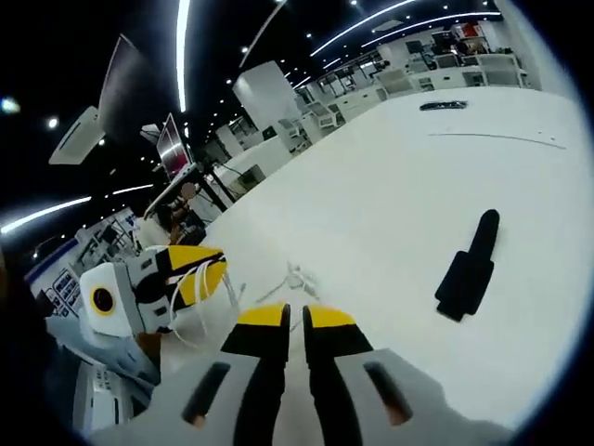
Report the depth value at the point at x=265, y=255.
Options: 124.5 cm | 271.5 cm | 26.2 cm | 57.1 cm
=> 26.2 cm
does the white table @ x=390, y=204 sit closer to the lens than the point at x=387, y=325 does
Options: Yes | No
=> No
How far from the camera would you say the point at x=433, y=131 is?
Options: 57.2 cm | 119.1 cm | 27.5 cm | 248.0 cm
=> 27.5 cm
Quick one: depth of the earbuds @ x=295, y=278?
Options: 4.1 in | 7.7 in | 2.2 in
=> 7.7 in
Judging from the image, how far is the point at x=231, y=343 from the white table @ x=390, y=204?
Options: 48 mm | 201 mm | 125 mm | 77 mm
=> 201 mm
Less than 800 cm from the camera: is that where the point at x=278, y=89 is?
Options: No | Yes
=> Yes
